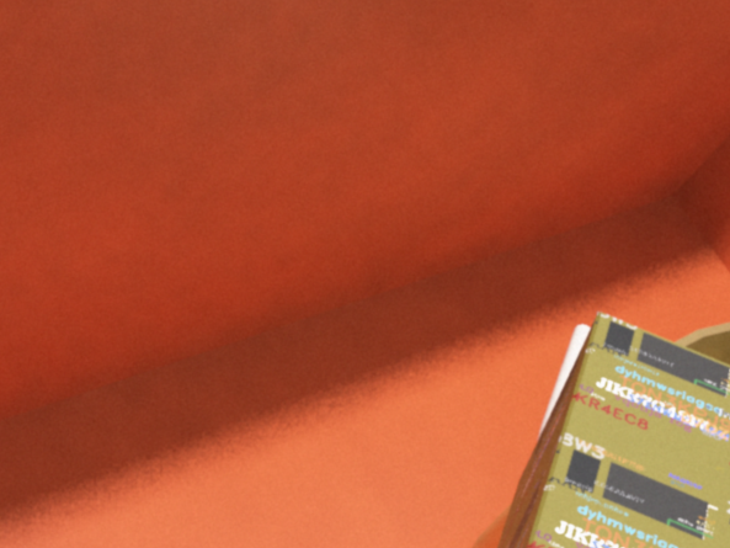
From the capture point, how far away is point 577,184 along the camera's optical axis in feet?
2.162

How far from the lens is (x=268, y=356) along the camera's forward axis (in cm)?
59.1

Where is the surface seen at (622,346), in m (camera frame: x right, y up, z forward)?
(0.061, -0.017, 0.373)

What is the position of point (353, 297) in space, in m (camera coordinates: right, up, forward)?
(-0.004, -0.009, 0.621)

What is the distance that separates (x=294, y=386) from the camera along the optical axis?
58.8cm

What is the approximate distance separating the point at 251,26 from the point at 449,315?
0.872ft

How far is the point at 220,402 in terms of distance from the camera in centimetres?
56.9

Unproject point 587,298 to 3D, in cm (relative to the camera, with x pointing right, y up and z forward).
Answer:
(9.8, -1.1, 68.8)

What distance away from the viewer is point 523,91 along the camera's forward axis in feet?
1.767

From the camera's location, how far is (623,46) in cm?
55.5

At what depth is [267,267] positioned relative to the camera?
21.40 inches

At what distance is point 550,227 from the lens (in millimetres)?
689

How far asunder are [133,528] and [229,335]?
87 mm

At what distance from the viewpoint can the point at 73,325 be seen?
0.494m
